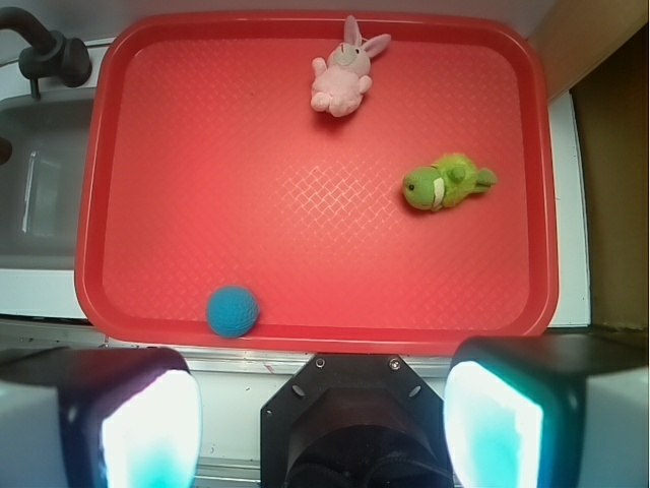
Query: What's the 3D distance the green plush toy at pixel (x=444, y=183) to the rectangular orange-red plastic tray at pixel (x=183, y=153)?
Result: 23.2 centimetres
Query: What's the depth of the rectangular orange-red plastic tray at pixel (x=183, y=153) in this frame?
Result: 30.3 centimetres
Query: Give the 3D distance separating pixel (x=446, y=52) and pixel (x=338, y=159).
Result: 15.0 centimetres
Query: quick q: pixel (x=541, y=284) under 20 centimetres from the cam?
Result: no
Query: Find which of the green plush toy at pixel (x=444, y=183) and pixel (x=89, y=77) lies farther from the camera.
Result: pixel (x=89, y=77)
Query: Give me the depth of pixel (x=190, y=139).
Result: 30.4 centimetres
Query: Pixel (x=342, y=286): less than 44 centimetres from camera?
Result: yes
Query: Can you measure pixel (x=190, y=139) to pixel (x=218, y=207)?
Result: 7.0 centimetres
